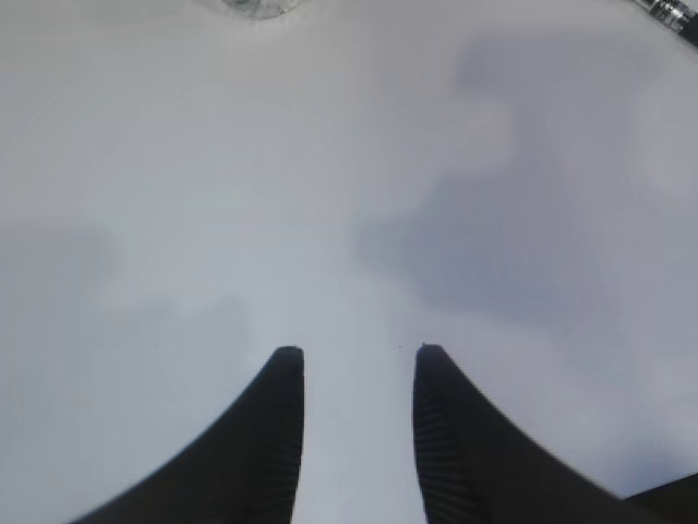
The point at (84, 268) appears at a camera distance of 27.1 centimeters.
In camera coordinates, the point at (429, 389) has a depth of 9.9 centimeters.
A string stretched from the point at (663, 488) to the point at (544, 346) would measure 7.5 centimeters.
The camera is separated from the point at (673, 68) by 27.0 centimeters.
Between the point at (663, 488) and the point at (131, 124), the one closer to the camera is the point at (663, 488).
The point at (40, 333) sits 26.6 centimeters from the camera.
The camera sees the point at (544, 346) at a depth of 24.7 centimeters.
